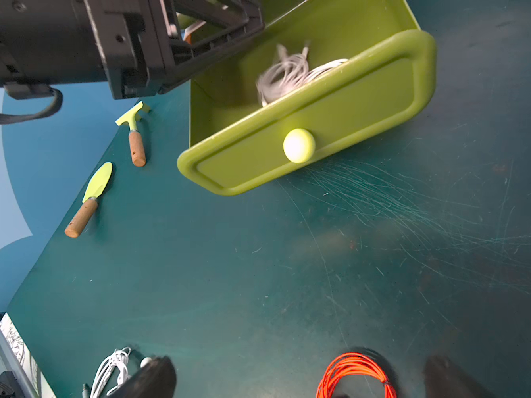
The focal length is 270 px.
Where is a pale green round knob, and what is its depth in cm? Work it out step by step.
Pixel: (298, 141)
Endpoints: (283, 145), (315, 145)
Span in the image = 315 − 283 = 32 px
Actual span ≈ 2.4 cm
Distance = focal length × actual span / span in the image = 270 × 2.4 / 32 = 20.2 cm
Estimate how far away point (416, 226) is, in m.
0.24
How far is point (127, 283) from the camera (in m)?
0.40
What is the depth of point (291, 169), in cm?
23.3
